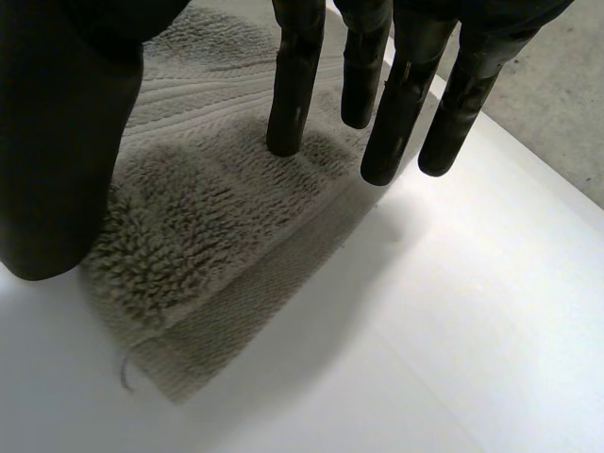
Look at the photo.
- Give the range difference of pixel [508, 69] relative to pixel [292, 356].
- 421mm
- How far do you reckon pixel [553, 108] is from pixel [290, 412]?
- 587mm
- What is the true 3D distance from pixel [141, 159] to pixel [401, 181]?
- 139mm
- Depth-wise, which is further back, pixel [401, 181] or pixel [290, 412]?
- pixel [401, 181]
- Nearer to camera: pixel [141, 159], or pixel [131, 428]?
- pixel [131, 428]
